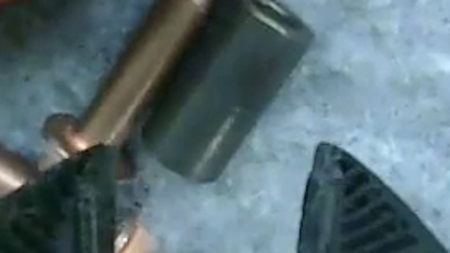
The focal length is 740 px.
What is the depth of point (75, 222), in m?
0.11
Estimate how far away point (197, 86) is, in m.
0.14
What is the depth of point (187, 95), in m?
0.14
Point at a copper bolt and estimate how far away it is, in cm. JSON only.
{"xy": [177, 9], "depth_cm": 13.8}
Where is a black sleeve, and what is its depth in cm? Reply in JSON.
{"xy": [229, 80], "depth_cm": 13.4}
